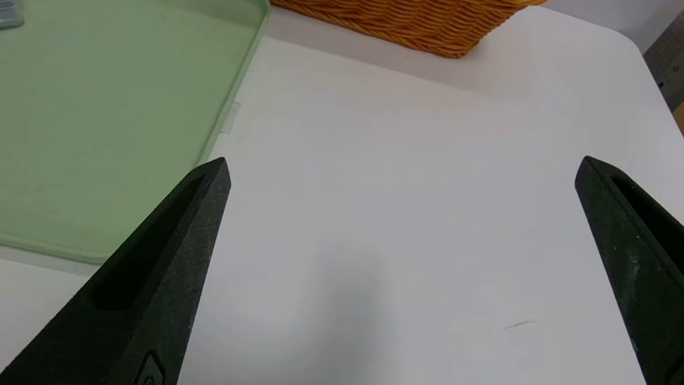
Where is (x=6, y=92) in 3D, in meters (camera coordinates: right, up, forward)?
(-0.199, 0.059, 0.277)

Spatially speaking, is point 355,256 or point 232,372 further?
point 355,256

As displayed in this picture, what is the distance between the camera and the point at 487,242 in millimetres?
290

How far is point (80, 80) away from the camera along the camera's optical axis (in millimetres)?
295

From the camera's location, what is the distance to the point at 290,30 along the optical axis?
0.38 m

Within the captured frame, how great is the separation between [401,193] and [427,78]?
134 mm

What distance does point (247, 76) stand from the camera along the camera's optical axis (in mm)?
336

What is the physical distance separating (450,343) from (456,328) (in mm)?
10

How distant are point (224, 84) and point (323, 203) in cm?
11.6

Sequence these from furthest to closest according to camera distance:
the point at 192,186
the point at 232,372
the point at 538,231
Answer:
the point at 538,231, the point at 232,372, the point at 192,186

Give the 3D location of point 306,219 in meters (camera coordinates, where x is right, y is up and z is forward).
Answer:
(-0.020, -0.016, 0.272)

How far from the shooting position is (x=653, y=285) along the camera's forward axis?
80 mm

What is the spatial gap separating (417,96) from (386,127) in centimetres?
5.2

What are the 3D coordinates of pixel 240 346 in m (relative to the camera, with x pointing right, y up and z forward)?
(-0.048, -0.074, 0.219)

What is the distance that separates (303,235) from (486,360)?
0.12m

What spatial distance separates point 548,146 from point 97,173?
12.76 inches

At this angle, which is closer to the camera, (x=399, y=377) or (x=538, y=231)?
(x=399, y=377)

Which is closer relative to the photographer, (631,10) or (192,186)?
(192,186)

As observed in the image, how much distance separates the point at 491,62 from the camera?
1.386 feet

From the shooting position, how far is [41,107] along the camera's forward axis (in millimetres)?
277

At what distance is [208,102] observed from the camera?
0.31 m

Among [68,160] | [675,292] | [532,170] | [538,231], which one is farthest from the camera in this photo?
[532,170]

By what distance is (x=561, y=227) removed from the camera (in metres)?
0.31
